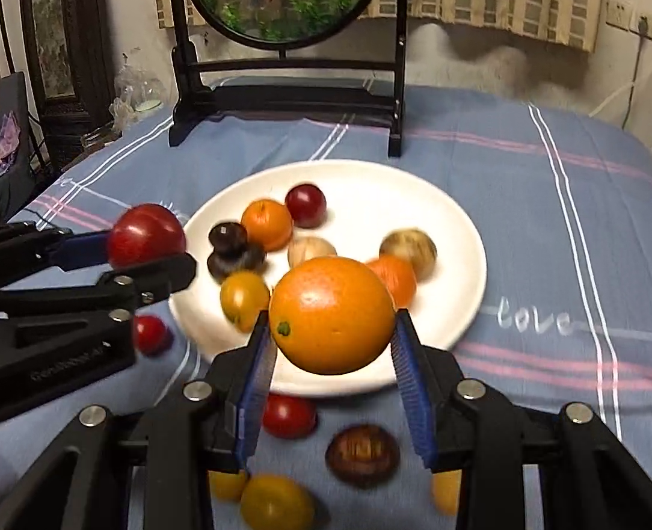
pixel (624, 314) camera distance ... 23.7 cm
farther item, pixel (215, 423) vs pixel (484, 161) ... pixel (484, 161)
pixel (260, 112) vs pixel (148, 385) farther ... pixel (260, 112)
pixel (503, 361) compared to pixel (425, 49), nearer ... pixel (503, 361)
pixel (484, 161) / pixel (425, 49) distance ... 74.0 cm
